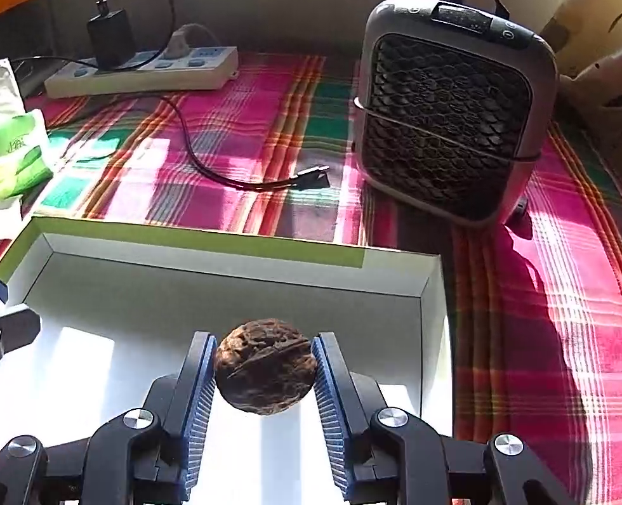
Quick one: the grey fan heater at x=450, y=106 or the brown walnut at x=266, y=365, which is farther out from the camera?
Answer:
That's the grey fan heater.
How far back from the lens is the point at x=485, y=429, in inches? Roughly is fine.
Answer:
6 in or so.
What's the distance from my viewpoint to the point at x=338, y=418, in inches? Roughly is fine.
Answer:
The depth is 3 in.
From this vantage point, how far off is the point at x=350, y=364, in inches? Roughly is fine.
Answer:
Roughly 7 in from the viewpoint.
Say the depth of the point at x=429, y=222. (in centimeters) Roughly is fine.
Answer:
That's 25 cm.
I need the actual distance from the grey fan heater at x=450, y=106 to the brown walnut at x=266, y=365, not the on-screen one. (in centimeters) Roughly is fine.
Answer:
roughly 17 cm
